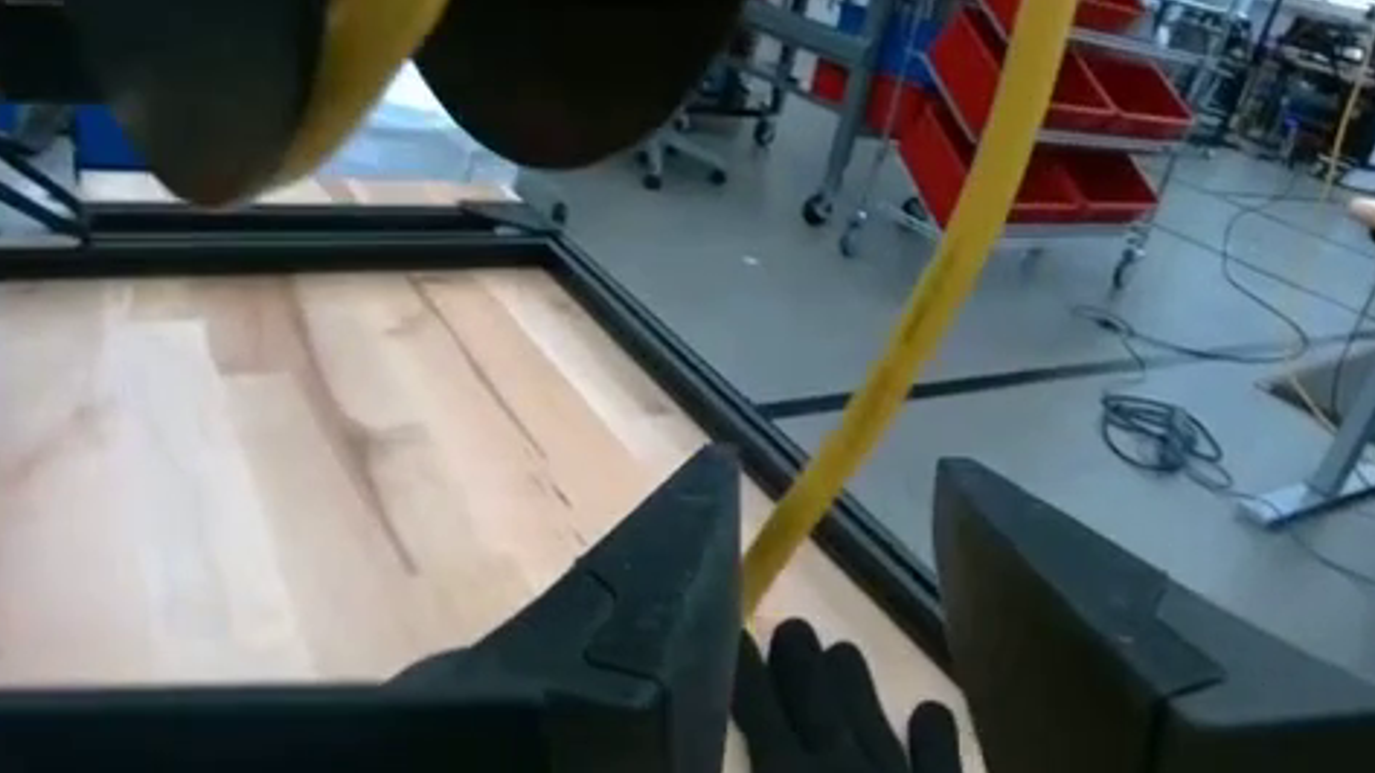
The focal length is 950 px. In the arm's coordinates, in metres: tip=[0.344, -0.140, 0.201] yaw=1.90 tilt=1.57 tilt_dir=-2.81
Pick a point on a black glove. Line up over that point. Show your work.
Black glove: at (841, 739)
Spot straight below the gripper: below the picture
Offset right in the picture: about 0.055 m
Offset up in the picture: about 0.160 m
Picture right, in the arm's axes = (cos(yaw), sin(yaw)) = (cos(1.90), sin(1.90)) = (-0.323, 0.946)
Picture up, in the arm's axes = (-sin(yaw), cos(yaw)) = (-0.946, -0.323)
Move = offset right * picture right + offset up * picture up = 0.055 * (-0.323, 0.946) + 0.160 * (-0.946, -0.323) = (-0.169, 0.000) m
New position = tip + move = (0.344, -0.140) + (-0.169, 0.000) = (0.175, -0.140) m
Length of the move = sqrt((-0.169)^2 + 0.000^2) = 0.169 m
Already lined up (within 0.02 m)? 0.169 >= 0.02, so no
